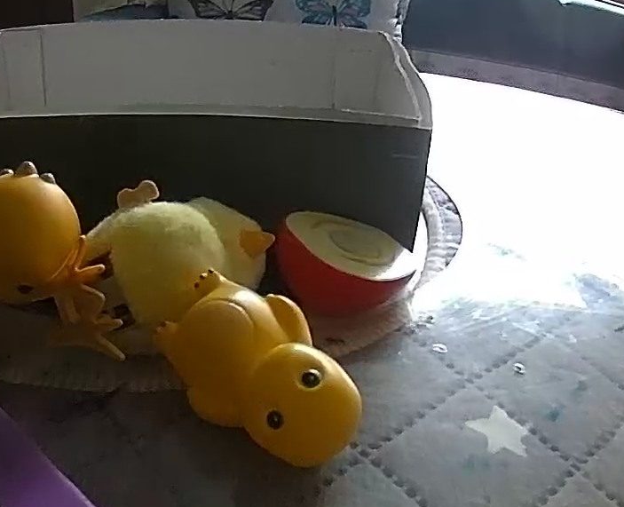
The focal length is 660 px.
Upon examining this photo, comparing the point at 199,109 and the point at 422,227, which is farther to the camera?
the point at 422,227

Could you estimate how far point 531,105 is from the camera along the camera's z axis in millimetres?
605

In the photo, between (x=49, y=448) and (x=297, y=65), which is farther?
(x=297, y=65)

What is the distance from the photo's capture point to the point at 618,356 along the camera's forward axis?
261 millimetres

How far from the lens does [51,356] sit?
0.23 meters

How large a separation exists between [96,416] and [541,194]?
0.31 meters

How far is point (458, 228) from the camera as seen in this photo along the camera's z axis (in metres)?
0.35

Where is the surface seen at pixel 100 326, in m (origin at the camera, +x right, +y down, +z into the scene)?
(-0.073, 0.024, 0.218)

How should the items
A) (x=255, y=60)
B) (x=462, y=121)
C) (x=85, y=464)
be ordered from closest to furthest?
(x=85, y=464) → (x=255, y=60) → (x=462, y=121)

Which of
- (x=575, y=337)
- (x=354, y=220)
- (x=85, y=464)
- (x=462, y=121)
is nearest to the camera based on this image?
(x=85, y=464)

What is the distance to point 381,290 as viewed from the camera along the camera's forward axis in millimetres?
256

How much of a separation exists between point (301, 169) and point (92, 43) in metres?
0.24

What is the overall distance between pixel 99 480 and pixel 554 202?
1.051 feet

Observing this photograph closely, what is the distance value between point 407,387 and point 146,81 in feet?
1.04

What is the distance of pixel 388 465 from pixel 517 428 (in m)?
0.05

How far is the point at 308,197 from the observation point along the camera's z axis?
0.29 metres

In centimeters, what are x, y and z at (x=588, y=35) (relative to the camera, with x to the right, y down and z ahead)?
(83.5, -68.9, 179.8)

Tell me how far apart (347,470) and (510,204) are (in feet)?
0.78

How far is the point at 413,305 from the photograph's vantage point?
27.6 centimetres

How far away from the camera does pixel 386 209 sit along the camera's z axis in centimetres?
29.7

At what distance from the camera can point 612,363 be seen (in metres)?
0.26

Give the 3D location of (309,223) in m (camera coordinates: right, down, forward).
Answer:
(-0.001, -0.013, 0.274)

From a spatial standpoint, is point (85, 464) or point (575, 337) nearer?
point (85, 464)
